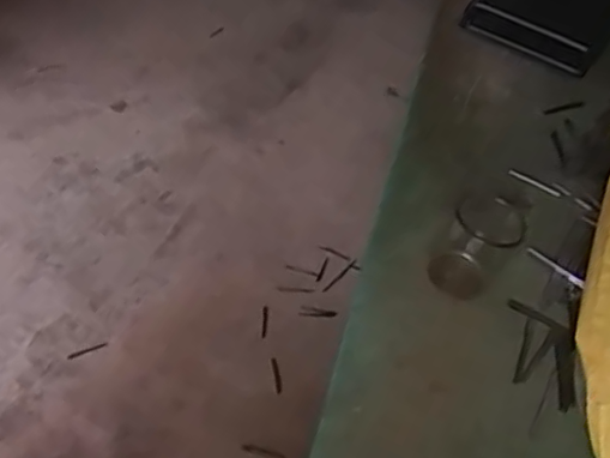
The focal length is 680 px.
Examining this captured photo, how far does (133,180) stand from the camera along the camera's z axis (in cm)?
142.5

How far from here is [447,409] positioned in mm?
488

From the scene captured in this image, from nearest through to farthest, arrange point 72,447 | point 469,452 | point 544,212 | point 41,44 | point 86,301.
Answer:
point 469,452, point 544,212, point 72,447, point 86,301, point 41,44

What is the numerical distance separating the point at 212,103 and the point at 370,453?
131.9 cm

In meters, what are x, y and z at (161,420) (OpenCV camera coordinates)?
(-0.228, 0.303, 1.070)

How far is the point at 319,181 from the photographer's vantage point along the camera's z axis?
1444mm

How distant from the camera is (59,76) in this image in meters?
1.604

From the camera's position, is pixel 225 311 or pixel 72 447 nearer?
pixel 72 447

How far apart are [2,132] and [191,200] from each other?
0.450m

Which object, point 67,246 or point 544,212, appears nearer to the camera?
point 544,212

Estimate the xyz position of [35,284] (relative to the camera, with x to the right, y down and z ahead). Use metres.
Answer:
(-0.479, 0.099, 1.189)

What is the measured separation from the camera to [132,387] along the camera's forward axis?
3.608 feet

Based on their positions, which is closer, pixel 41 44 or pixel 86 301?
pixel 86 301

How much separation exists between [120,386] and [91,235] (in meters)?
0.347

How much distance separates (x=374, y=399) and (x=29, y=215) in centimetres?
103.5

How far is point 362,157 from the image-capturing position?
144.5 cm

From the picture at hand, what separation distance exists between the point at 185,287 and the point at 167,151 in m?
0.357

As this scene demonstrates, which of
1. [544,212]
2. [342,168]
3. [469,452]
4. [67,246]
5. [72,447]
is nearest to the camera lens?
[469,452]

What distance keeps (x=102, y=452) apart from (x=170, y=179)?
0.635 meters

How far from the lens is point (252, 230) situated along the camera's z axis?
1.386 meters

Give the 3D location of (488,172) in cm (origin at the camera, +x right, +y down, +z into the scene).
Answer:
(17.8, -5.5, 67.0)

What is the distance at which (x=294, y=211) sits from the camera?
1418 millimetres

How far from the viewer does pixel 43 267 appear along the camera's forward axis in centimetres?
120.8
